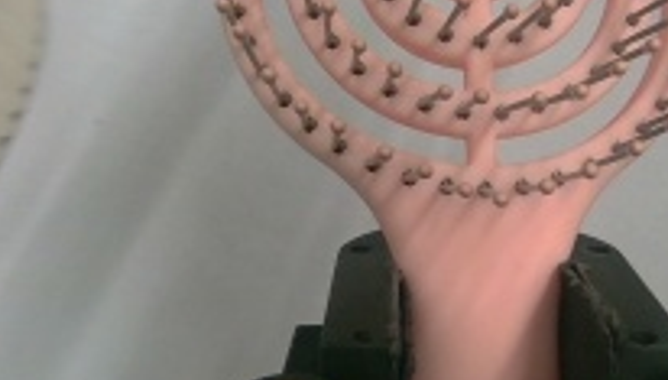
point (588, 342) observed depth = 8 cm
foreground pick, point (264, 164) vs point (630, 138) = point (630, 138)
point (128, 329) compared to point (481, 125), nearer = point (481, 125)
distance camera to point (85, 326) = 18 cm
point (588, 342) to point (481, 125) dist = 3 cm
depth reading for point (565, 319) = 9 cm
3D dist point (264, 164) to point (630, 138) = 12 cm
Distance (point (85, 326), point (128, 329)) = 1 cm
